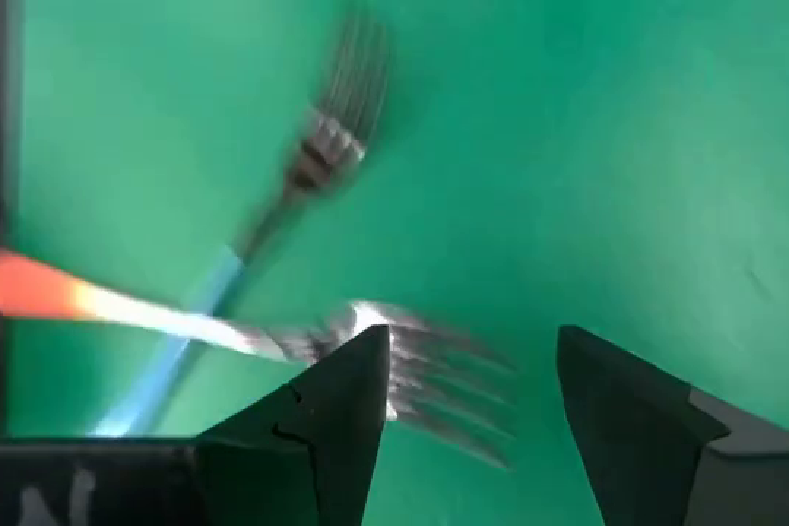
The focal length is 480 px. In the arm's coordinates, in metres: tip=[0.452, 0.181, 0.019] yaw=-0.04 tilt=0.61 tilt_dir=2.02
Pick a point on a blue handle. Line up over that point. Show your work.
Blue handle: at (129, 417)
Spot straight below the gripper: (490, 346)
Offset right in the picture ≈ -0.120 m
Offset up in the picture ≈ -0.023 m
Picture right, in the arm's axes = (cos(yaw), sin(yaw)) = (cos(-0.04), sin(-0.04)) = (0.999, -0.040)
Picture up, in the arm's axes = (-sin(yaw), cos(yaw)) = (0.040, 0.999)
Move = offset right × picture right + offset up × picture up = -0.120 × (0.999, -0.040) + (-0.023) × (0.040, 0.999) = (-0.121, -0.018) m
Target = tip + move = (0.452, 0.181) + (-0.121, -0.018) = (0.331, 0.163) m
Length of the move = √((-0.121)² + (-0.018)²) = 0.122 m
Lined up already (within 0.02 m)? 0.122 ≥ 0.02, so no
